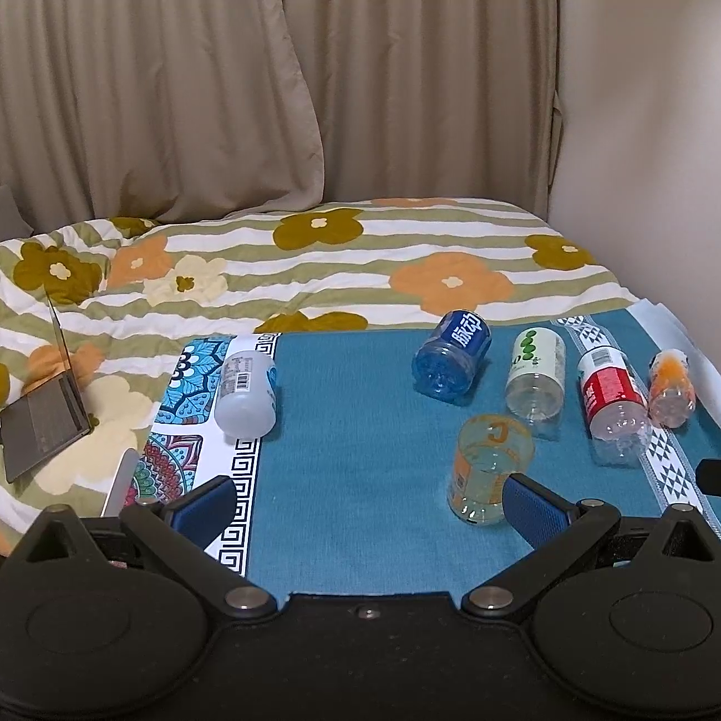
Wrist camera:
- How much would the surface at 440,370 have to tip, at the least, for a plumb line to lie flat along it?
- about 4 deg
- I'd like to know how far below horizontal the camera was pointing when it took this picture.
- about 41 deg
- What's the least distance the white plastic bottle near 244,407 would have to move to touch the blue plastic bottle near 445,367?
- about 13.6 centimetres
